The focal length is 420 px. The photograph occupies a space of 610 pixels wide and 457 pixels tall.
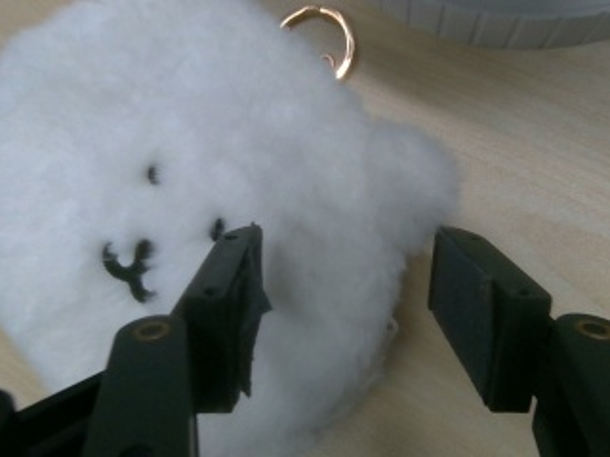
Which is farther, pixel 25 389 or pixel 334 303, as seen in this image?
pixel 25 389

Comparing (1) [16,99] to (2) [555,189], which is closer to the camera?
(2) [555,189]

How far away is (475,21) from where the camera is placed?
0.377ft

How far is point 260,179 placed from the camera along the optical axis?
0.131 meters

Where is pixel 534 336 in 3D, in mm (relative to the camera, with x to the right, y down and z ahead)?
(38, 18, 67)

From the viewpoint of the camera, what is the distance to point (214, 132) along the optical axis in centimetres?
13.4

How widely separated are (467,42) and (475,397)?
0.105 m

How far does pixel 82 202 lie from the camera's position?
0.454ft

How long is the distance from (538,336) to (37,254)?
0.481ft

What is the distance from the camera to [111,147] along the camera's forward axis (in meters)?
0.138

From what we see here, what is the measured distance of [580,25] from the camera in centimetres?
11.0

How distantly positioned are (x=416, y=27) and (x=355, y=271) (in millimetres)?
76

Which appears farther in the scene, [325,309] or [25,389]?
[25,389]

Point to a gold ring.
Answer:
(326,33)

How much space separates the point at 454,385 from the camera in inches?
4.87

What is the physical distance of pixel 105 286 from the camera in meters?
0.137

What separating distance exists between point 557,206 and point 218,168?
0.102 m

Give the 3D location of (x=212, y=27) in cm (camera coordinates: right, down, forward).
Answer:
(-3.0, -6.6, 13.5)
